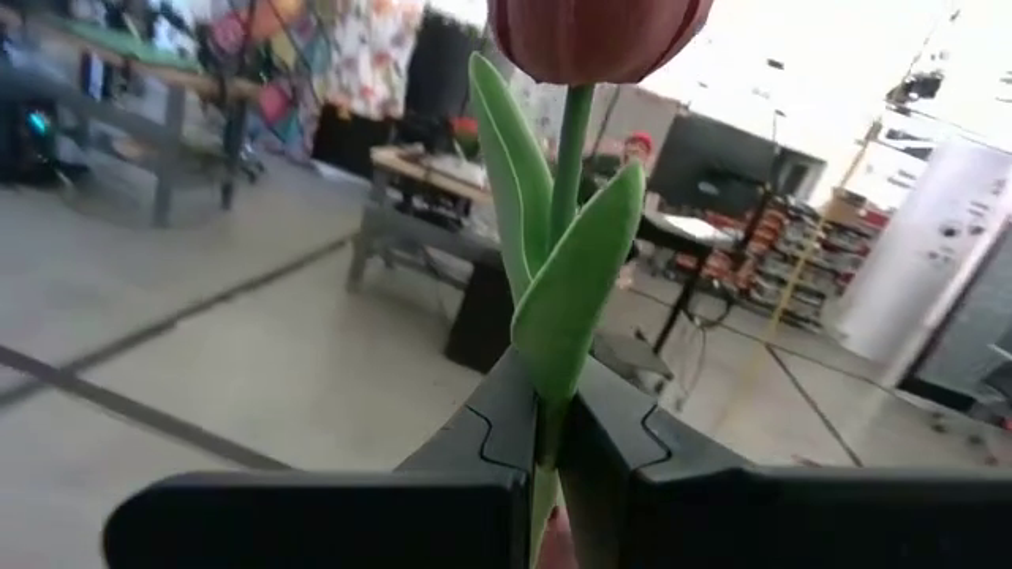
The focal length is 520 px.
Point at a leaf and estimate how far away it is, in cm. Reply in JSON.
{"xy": [563, 301], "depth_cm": 8.5}
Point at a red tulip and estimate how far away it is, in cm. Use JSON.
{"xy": [577, 41], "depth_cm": 8.5}
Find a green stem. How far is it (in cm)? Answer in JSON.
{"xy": [577, 94], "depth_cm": 9.4}
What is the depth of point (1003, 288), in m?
4.358
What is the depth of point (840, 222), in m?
5.433
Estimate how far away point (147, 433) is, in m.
1.640
